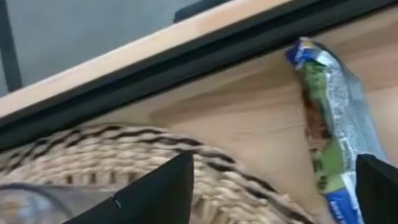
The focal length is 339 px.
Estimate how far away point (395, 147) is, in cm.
18.9
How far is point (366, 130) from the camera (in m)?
0.178
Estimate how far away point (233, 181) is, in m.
0.205
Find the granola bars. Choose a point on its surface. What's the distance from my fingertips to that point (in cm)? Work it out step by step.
Where the fingertips would meet: pixel (274, 168), depth ≈ 11.0 cm
Granola bars: pixel (334, 144), depth ≈ 17.4 cm
Forward = object depth - fingertip depth = 17.4 - 11.0 = 6.4 cm
Right of the fingertips ≈ 3.7 cm
Down from the fingertips ≈ -0.1 cm
Distance = sqrt(forward^2 + right^2 + down^2) = sqrt(6.4^2 + 3.7^2 + (-0.1)^2) = 7.4 cm
